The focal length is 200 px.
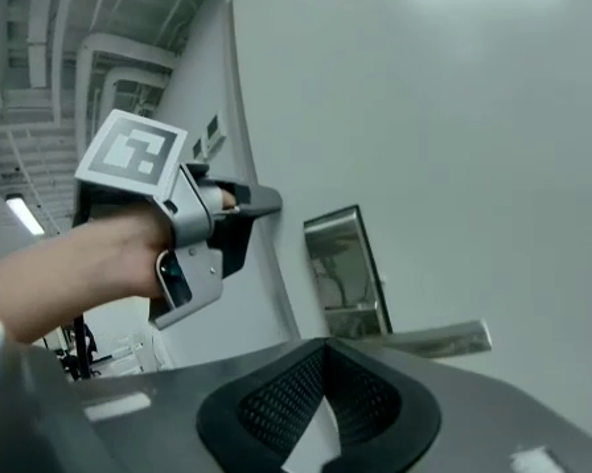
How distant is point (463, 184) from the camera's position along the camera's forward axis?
135mm

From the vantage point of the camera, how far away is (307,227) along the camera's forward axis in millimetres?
226

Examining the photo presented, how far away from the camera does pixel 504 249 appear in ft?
0.380

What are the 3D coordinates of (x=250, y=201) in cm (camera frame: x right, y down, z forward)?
(-4.8, -3.7, 20.8)

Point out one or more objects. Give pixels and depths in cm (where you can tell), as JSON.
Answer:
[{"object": "plate", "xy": [342, 266], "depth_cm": 20.2}, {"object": "lever", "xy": [435, 338]}]

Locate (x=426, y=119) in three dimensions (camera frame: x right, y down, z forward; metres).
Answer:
(0.118, -0.112, 0.147)

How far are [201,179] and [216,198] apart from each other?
0.024m

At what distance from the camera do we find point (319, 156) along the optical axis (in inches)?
8.64

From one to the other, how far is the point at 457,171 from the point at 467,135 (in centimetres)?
3.5

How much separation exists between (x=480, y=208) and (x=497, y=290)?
77 mm

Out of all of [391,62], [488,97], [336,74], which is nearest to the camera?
[488,97]

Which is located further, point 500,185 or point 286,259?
point 286,259

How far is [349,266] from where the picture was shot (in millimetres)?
198

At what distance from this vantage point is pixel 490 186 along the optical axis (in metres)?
0.120

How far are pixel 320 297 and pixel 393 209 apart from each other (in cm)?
12.8

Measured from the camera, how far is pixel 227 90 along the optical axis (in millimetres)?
448

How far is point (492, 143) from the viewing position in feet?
0.373

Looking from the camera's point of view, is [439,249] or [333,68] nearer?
[439,249]
